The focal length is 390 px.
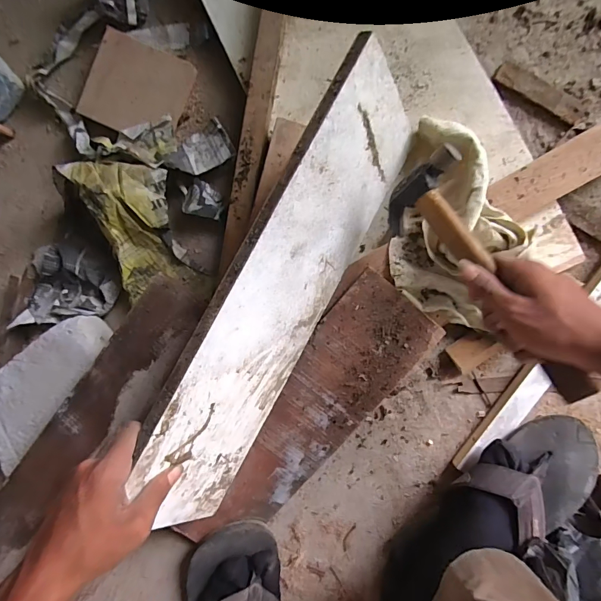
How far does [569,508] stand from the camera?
440 millimetres

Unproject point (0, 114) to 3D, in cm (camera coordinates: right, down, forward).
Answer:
(-39.8, -24.7, 52.4)

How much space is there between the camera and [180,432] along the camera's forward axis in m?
0.352

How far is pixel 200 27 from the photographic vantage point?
0.497m

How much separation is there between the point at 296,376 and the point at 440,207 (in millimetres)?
243

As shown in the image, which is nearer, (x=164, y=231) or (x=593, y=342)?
(x=593, y=342)

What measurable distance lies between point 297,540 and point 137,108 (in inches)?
23.37

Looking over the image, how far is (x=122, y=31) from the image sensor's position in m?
0.507

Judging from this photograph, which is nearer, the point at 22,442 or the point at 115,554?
the point at 115,554

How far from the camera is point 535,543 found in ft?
1.316

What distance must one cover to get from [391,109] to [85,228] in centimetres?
40.7

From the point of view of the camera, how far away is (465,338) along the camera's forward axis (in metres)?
0.465

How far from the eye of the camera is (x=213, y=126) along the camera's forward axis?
1.600 ft

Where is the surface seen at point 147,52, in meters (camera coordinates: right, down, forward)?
(-0.190, -0.309, 0.490)

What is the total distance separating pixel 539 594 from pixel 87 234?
603mm

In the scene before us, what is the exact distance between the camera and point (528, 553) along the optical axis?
391 mm

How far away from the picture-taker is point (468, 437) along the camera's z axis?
18.74 inches

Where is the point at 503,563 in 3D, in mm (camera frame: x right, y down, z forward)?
(166, 215, 313)

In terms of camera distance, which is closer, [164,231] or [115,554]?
[115,554]

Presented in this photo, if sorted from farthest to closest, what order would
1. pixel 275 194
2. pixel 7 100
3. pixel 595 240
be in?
pixel 7 100
pixel 595 240
pixel 275 194

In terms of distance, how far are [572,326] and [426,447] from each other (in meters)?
0.264

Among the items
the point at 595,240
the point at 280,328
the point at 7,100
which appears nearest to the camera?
the point at 280,328

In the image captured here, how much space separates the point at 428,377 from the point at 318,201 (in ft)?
0.863
